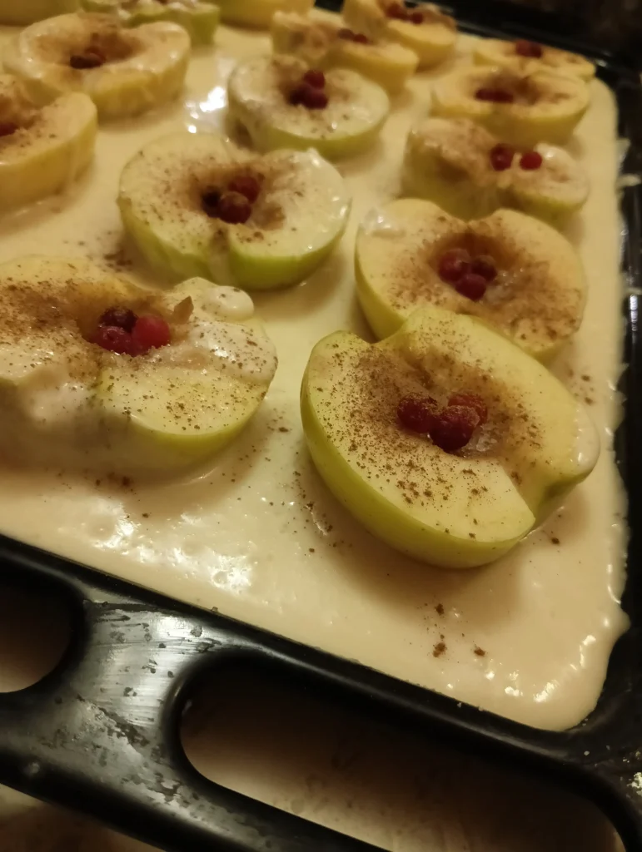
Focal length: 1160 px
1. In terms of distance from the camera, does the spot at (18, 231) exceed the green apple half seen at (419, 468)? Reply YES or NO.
YES
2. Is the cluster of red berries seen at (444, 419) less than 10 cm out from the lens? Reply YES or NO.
NO
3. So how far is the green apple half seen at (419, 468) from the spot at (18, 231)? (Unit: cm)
13.6 cm
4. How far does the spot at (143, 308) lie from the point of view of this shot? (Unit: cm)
29.3 cm
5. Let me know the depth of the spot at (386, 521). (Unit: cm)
26.3 cm
